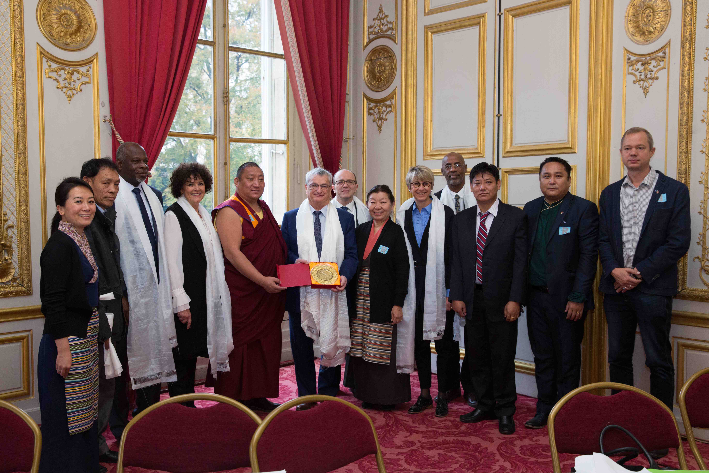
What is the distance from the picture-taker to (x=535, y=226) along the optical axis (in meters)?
3.36

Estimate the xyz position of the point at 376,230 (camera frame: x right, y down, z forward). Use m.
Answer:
(0.14, -0.04, 3.56)

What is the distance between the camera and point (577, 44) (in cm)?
380

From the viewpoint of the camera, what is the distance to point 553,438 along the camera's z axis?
1.56m

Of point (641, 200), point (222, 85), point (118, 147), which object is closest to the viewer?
point (641, 200)

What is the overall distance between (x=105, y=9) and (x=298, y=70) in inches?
62.7

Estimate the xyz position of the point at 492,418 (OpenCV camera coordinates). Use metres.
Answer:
(0.87, 1.15, 3.48)

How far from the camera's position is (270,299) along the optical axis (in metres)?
3.41

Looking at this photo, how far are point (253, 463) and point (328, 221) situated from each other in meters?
2.20

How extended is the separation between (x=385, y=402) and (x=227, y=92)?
2.72m

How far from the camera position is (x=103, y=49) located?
12.0ft

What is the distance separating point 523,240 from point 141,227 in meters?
2.16

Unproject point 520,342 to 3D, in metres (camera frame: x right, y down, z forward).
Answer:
(1.25, 0.80, 4.18)

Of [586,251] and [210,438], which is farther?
[586,251]

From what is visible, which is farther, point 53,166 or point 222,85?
point 222,85

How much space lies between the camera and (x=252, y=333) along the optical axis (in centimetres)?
334

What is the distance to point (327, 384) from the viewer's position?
3699mm

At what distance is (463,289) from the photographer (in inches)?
134

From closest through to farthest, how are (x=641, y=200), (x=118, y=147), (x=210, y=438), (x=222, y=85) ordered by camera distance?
(x=210, y=438) → (x=641, y=200) → (x=118, y=147) → (x=222, y=85)

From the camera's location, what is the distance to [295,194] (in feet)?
16.2

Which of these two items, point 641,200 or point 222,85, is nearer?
point 641,200

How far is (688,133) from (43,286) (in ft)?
11.4

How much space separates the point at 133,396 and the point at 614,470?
300cm
